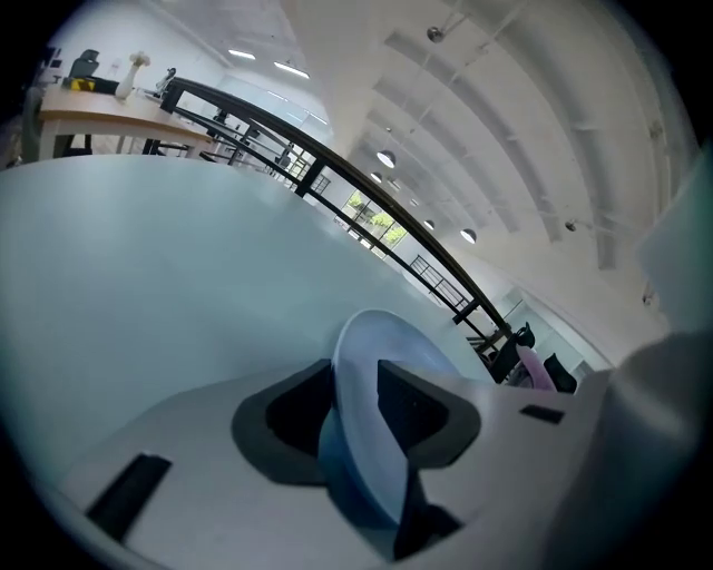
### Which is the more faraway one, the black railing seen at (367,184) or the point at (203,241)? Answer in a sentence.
Measured from the camera, the farther of the black railing seen at (367,184) and the point at (203,241) is the black railing seen at (367,184).

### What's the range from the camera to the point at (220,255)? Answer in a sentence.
Seen from the camera, the point at (220,255) lies at a depth of 0.15 m.

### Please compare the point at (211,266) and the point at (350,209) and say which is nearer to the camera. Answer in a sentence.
Of the two, the point at (211,266) and the point at (350,209), the one nearest the camera is the point at (211,266).

